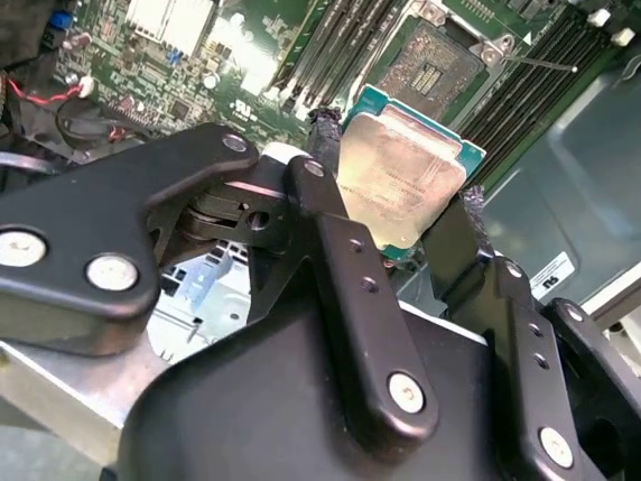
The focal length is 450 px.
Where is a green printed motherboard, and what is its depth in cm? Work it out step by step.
Location: (242, 35)
Edges: (59, 61), (609, 61)
Apparent size = 609 - 59 = 550 px
Actual size: about 36.2 cm
Distance from the camera = focal length * actual size / apparent size = 450 * 36.2 / 550 = 29.6 cm
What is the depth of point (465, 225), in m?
0.138
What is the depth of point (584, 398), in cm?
9.7
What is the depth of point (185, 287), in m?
0.323
